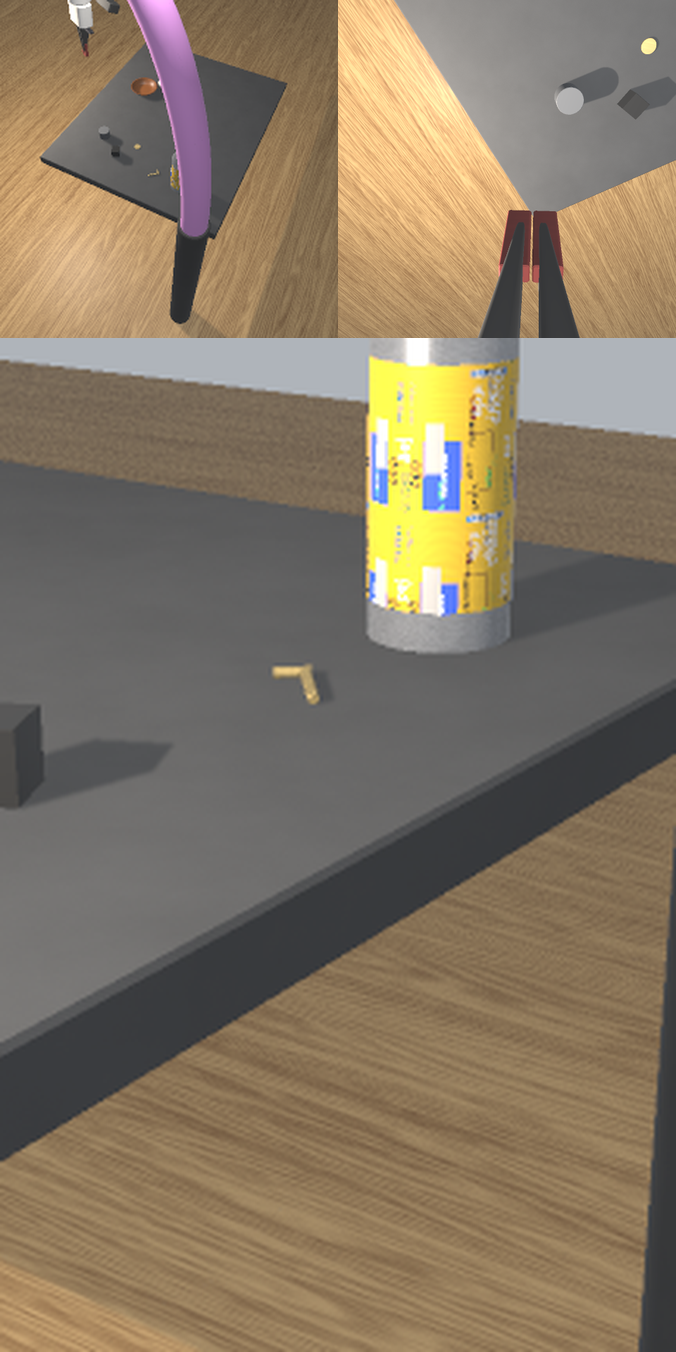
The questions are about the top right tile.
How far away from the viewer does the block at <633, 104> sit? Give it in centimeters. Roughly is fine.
Approximately 35 centimeters.
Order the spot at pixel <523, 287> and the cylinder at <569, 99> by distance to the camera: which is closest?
The cylinder at <569, 99>.
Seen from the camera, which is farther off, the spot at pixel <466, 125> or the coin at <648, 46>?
The spot at pixel <466, 125>.
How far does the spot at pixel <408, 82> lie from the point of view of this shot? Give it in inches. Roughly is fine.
Approximately 45 inches.
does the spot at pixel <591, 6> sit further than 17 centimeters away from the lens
Yes.
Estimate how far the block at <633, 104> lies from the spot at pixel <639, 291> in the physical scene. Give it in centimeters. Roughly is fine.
Approximately 162 centimeters.
